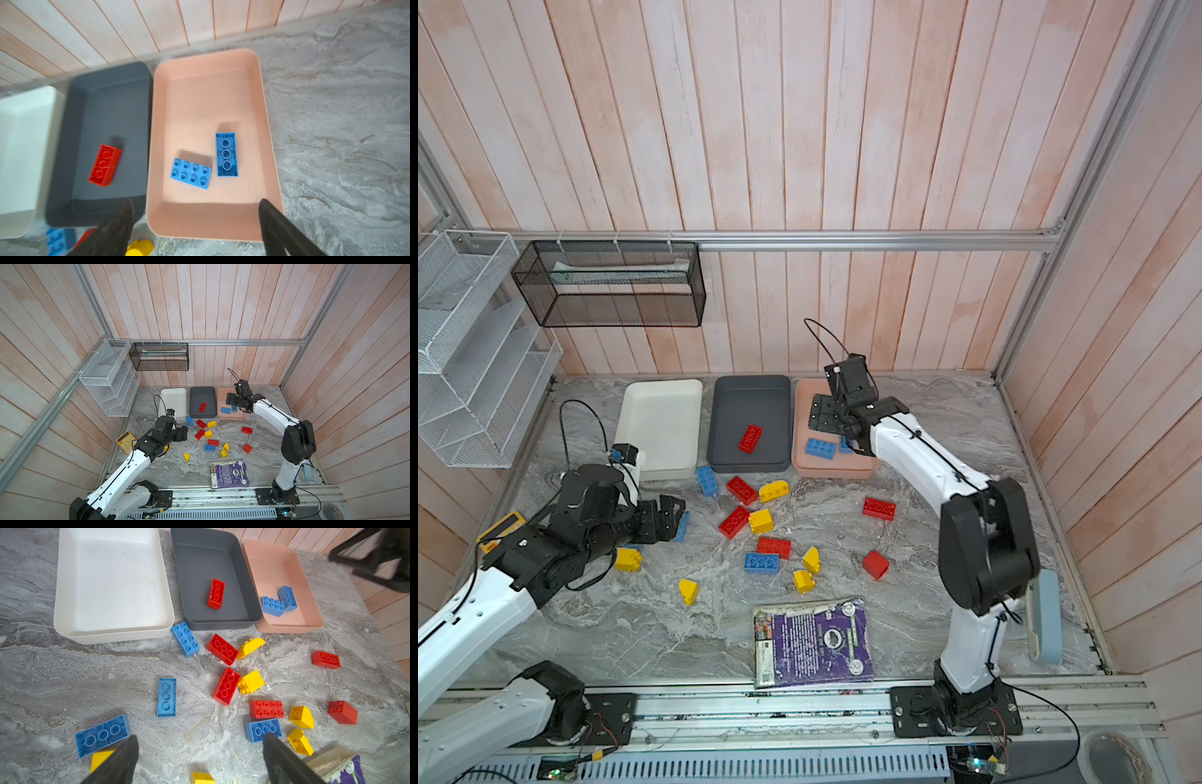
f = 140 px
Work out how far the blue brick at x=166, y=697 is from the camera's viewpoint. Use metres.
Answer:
0.257
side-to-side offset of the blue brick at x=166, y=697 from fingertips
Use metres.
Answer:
0.059 to the left
